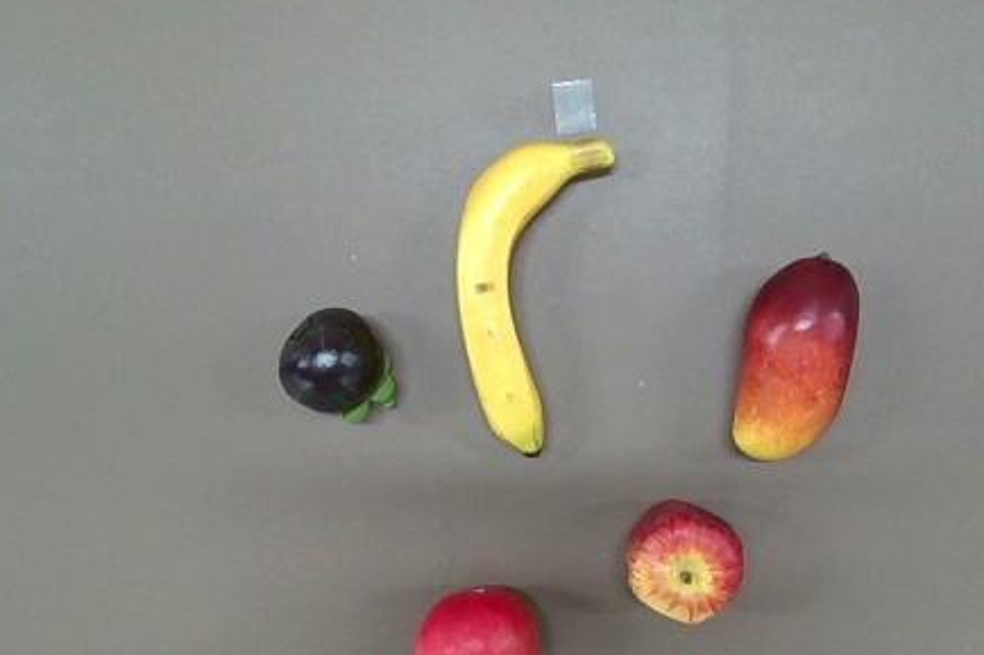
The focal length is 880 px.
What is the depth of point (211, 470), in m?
0.570
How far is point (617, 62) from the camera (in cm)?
52.0
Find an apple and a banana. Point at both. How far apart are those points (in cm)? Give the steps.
Apple: pixel (685, 560), depth ≈ 51.0 cm
Banana: pixel (504, 293), depth ≈ 51.5 cm
Difference across the image ≈ 18.8 cm
Depth difference = 51.5 − 51.0 = 0.5 cm
Straight-line distance = √(difference across the image² + depth difference²) = √(18.8² + 0.5²) = 18.8 cm
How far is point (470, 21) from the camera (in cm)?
51.9
